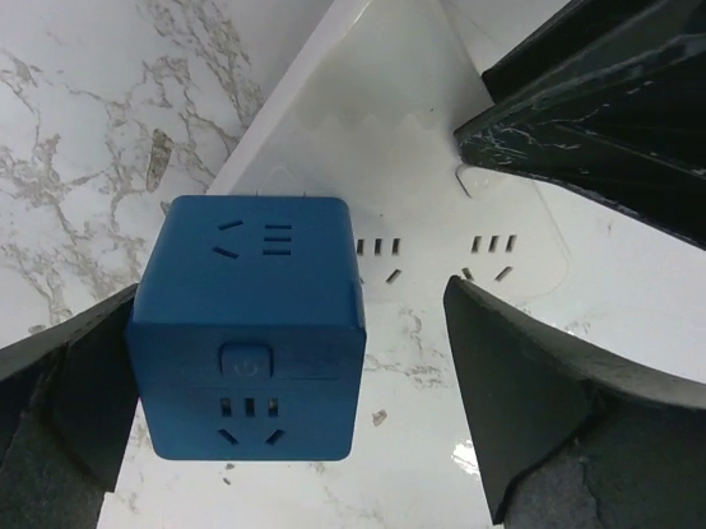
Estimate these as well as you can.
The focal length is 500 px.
Prompt: Which way would a fan aimed from the white power strip at the plug push the air, left or right as seen by the camera?
Response: left

Prompt: Were the plug swapped with the white power strip, would the plug move toward the left side of the frame?
Response: no

